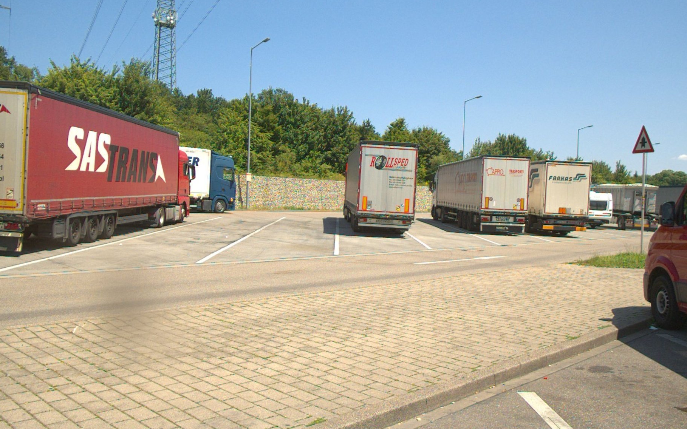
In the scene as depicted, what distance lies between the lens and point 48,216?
1587cm

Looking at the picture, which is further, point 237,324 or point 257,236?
point 257,236

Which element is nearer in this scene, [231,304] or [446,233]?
[231,304]

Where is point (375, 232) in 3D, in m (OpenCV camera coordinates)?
(1.53, 0.84, 29.27)

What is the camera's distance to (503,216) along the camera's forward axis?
32340 mm

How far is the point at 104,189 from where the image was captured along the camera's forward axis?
19451mm

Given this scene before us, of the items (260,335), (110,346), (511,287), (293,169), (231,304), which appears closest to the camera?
(110,346)

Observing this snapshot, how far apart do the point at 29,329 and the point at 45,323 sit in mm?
192

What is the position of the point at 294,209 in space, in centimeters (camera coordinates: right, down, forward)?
(-407, -43, 5053)

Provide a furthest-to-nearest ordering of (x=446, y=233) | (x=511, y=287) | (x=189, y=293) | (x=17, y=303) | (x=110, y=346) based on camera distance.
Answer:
1. (x=446, y=233)
2. (x=511, y=287)
3. (x=189, y=293)
4. (x=17, y=303)
5. (x=110, y=346)

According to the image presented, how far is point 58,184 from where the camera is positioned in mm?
16400

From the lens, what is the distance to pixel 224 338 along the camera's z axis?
634 centimetres

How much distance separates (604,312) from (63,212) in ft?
46.0

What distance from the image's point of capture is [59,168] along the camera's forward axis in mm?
16316

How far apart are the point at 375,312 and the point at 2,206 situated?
11.1 metres

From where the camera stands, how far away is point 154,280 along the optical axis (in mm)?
11852

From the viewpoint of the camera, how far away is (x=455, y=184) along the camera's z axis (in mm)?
38917

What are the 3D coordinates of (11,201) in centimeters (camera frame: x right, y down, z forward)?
(-800, -31, 1480)

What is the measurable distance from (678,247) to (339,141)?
52741 mm

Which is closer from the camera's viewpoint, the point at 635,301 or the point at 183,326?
the point at 183,326

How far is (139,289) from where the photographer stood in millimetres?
10479

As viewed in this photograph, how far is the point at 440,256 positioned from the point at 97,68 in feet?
115

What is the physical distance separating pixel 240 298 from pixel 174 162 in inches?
754
